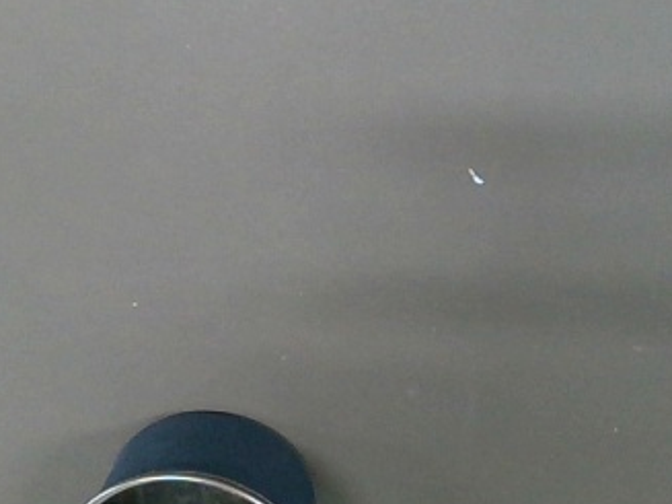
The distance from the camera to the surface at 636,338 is 54cm.
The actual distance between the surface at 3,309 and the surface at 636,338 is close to 44cm.
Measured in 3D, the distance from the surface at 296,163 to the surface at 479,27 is 14cm.
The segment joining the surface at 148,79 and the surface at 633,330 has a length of 36cm.
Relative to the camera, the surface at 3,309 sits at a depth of 56cm.
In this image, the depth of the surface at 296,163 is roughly 51cm.
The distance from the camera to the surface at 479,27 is 47cm.
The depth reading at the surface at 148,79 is 49cm.
